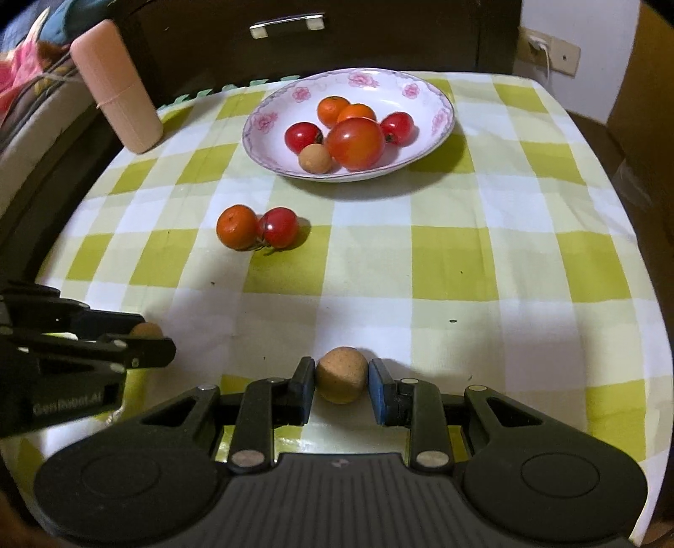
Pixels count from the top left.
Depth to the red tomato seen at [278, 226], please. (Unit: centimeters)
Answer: Roughly 19.9 cm
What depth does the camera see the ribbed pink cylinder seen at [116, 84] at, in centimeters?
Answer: Roughly 21.7 cm
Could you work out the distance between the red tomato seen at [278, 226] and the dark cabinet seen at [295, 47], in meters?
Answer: Roughly 0.281 m
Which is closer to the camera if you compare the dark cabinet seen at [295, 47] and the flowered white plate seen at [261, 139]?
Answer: The flowered white plate
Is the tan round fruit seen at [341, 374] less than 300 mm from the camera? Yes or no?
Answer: Yes
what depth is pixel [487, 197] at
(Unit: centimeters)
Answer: Roughly 21.0 cm
